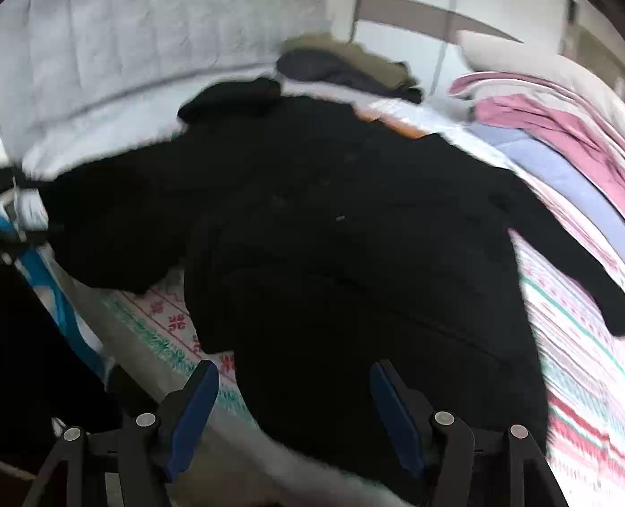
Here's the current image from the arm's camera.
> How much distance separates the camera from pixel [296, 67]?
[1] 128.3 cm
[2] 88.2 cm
[2]
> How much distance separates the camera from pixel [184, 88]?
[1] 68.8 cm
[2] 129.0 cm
[1]
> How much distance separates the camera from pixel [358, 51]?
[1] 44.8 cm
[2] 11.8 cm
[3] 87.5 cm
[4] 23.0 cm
[3]
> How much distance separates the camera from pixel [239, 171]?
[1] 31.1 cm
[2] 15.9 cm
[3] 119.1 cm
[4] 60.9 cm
[1]
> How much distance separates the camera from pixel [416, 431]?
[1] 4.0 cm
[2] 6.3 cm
[2]
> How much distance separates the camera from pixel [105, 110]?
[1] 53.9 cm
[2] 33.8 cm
[1]
